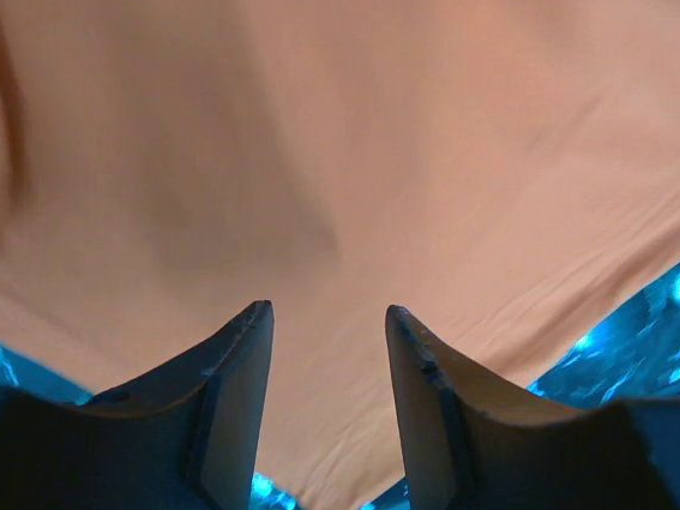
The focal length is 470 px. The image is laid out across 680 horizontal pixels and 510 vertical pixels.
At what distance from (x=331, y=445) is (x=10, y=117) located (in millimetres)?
191

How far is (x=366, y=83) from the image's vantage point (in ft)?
0.496

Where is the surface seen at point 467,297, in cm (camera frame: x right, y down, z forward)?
(5.7, 1.9, 21.2)

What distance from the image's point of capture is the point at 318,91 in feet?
0.484

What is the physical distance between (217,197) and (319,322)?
0.069 m

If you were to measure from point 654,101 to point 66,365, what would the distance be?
9.80 inches

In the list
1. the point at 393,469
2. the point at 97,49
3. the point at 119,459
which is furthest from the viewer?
the point at 393,469

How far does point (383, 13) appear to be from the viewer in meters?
0.142

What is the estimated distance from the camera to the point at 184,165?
146mm

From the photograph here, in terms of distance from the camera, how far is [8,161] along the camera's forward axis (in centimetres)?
12.9

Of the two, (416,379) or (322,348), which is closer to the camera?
(416,379)

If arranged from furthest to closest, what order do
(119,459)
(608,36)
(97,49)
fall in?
(608,36)
(97,49)
(119,459)

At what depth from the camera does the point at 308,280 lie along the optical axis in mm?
181

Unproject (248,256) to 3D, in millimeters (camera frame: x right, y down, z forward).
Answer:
(-33, 0, 168)

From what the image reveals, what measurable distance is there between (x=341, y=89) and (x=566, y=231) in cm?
12.6

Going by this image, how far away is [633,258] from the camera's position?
23.3cm

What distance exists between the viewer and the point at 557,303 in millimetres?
233

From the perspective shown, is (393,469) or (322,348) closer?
(322,348)

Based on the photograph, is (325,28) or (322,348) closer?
(325,28)

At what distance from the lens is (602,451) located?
0.037m

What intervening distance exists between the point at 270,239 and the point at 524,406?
0.113 m

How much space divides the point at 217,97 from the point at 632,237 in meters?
0.202

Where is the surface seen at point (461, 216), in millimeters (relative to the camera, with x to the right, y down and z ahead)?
(49, -15, 188)
